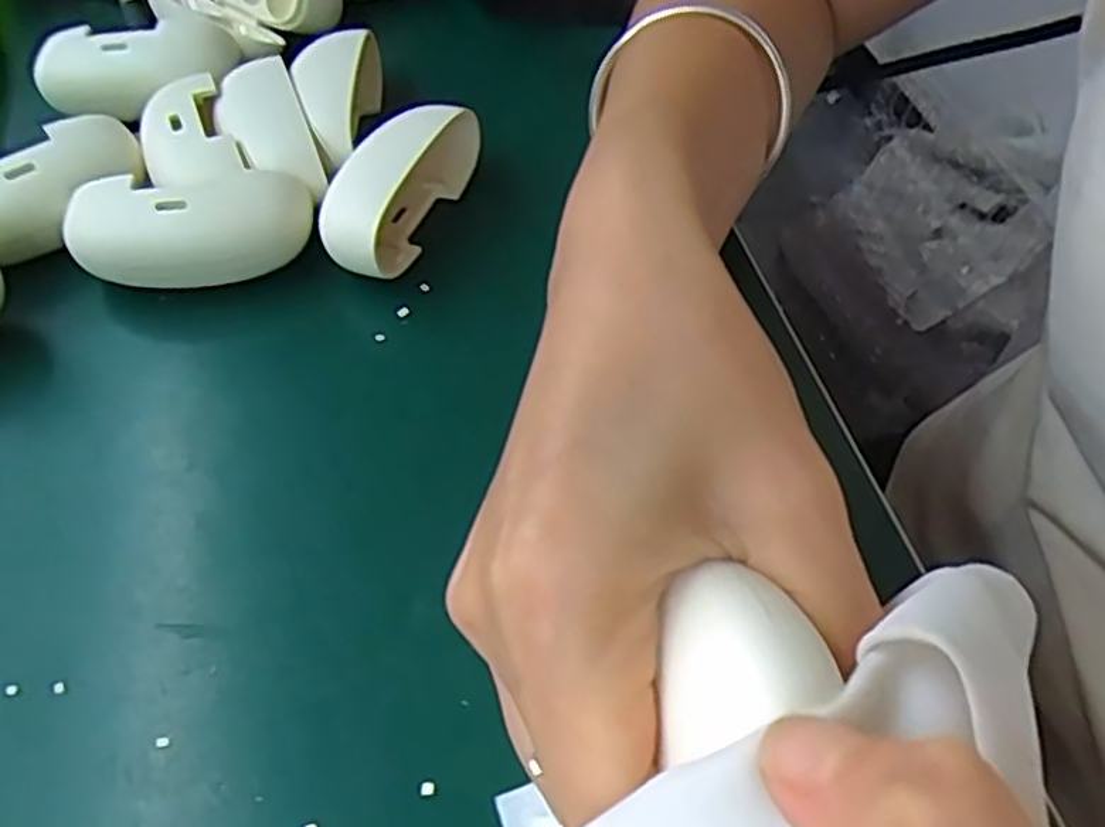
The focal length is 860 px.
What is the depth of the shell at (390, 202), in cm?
26.6
